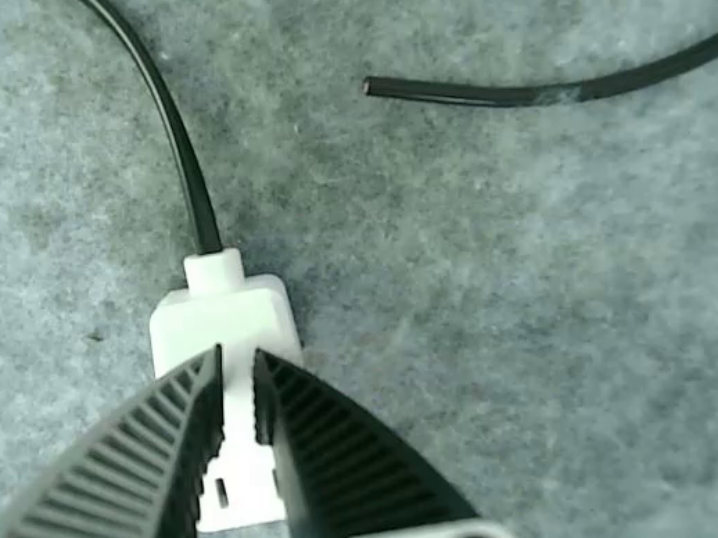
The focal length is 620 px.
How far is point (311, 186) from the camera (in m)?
0.121
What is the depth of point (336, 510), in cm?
8.0
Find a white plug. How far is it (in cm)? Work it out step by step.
Location: (243, 314)
Opposite edges: (205, 256), (262, 521)
Apparent span = sqrt((262 - 205)^2 + (521 - 256)^2) = 271 px
Real span ≈ 5.3 cm
Depth = focal length * real span / apparent span = 620 * 5.3 / 271 = 12.1 cm
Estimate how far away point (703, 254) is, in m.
0.122
